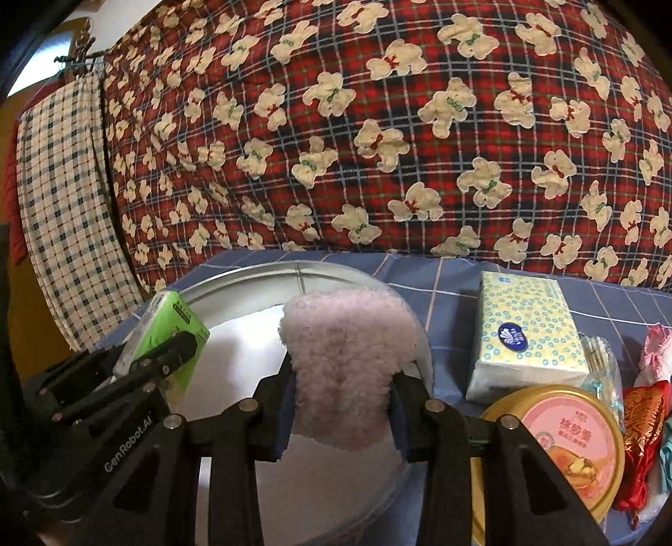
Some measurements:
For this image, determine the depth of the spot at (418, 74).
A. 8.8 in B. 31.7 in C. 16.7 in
A. 8.8 in
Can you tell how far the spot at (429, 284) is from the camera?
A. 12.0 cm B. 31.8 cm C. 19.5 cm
B. 31.8 cm
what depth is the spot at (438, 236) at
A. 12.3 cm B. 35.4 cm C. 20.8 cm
B. 35.4 cm
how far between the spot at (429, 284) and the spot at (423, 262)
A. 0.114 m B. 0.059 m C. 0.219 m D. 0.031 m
B. 0.059 m
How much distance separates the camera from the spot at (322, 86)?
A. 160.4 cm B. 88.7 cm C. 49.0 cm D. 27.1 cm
D. 27.1 cm
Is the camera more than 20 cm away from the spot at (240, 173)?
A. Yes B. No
A. Yes
